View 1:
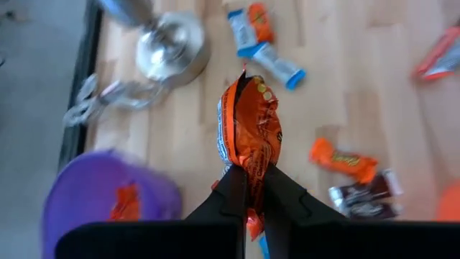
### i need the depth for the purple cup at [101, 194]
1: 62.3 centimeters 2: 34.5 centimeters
2

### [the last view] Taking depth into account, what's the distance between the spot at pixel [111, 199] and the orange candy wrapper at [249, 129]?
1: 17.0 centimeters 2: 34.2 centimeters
2

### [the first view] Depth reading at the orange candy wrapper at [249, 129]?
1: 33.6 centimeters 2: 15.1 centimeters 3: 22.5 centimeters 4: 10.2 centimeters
4

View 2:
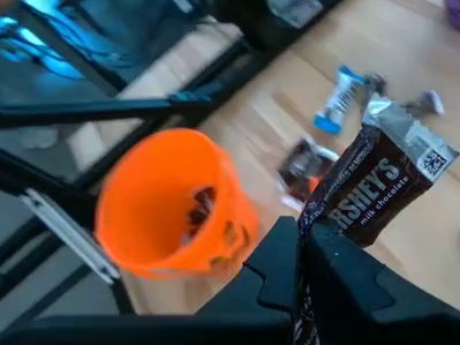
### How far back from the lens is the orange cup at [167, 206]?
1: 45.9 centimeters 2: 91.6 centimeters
1

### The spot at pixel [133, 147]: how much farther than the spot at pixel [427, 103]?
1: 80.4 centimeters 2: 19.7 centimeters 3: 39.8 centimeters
2

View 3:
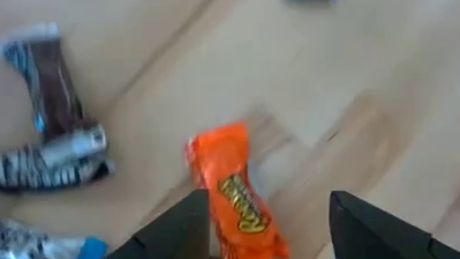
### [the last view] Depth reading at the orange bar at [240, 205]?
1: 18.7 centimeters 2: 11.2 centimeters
1

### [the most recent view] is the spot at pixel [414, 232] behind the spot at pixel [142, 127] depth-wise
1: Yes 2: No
2

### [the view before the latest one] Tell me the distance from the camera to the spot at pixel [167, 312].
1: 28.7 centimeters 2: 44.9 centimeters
2

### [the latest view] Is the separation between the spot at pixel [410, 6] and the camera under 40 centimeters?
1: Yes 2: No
1

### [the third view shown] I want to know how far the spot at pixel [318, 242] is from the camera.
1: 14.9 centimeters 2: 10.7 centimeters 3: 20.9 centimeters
3

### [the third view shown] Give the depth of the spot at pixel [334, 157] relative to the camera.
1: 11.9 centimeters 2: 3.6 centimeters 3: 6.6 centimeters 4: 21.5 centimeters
4

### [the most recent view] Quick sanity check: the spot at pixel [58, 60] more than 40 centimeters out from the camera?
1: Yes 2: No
2

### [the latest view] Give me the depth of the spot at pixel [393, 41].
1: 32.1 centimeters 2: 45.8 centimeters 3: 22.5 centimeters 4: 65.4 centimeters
3

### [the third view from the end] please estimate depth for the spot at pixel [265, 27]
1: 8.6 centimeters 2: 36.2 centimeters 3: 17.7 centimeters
2

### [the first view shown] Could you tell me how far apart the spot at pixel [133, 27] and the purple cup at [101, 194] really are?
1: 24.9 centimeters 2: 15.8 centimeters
1

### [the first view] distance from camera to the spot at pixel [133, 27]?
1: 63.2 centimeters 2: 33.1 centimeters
2

